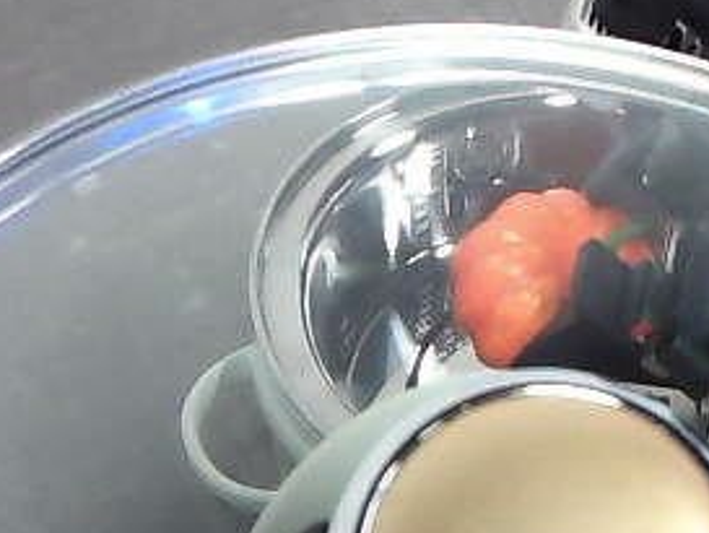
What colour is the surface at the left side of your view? Grey.
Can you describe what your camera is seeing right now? I see a bumpy orange object with a stem by dark gripper fingers, seen through clear, shiny curved rims, with a pale rounded object in front and a grey surface behind.
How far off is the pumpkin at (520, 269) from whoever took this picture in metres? Approximately 0.243 metres
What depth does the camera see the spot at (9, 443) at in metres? Approximately 0.570 metres
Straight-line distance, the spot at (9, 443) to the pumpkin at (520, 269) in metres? Approximately 0.387 metres
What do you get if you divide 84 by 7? 12.
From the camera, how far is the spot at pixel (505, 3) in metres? Approximately 0.780 metres
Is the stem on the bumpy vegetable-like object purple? No, the stem is green.
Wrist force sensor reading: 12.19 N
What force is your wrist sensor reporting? The wrist force sensor reads 12.19 N.
